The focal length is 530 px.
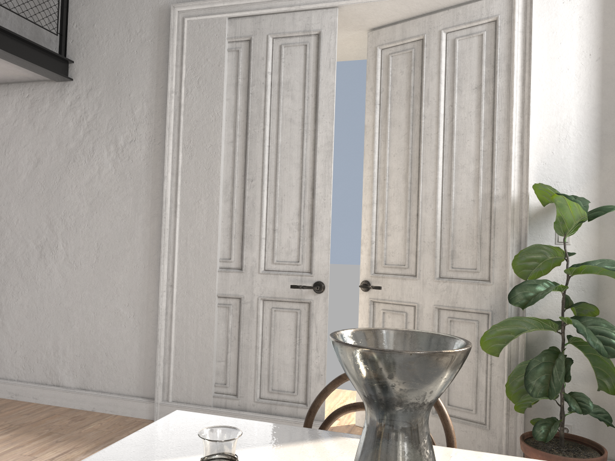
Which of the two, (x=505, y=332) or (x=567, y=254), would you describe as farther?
(x=505, y=332)

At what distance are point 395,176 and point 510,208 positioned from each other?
2.74 feet

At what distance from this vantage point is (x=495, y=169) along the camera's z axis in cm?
317

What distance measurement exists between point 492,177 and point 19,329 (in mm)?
3624

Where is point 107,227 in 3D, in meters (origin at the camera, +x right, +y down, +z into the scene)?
(-1.47, -0.05, 3.92)

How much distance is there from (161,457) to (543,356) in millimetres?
2066

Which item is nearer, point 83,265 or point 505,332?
point 505,332

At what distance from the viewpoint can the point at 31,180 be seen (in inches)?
163

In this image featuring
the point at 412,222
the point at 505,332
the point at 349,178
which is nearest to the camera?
the point at 505,332

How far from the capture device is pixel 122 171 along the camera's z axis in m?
3.89

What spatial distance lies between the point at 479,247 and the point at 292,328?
1.29 m

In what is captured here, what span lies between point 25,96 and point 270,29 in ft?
6.78

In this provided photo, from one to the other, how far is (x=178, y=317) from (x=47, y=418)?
114 centimetres

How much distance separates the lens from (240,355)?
3.58m

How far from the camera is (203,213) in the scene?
369 cm

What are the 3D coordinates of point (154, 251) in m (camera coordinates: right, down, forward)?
(-1.09, 0.12, 3.79)

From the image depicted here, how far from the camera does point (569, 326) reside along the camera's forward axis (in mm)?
2991

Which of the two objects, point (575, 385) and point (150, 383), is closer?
point (575, 385)

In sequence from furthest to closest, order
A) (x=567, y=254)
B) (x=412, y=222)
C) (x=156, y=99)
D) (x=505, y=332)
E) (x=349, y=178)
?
(x=349, y=178) > (x=156, y=99) > (x=412, y=222) > (x=505, y=332) > (x=567, y=254)

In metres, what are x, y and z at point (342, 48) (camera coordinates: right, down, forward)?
(0.28, -1.48, 4.22)

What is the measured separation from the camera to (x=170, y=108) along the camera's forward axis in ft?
12.3

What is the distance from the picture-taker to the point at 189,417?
4.60ft

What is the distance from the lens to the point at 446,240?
133 inches
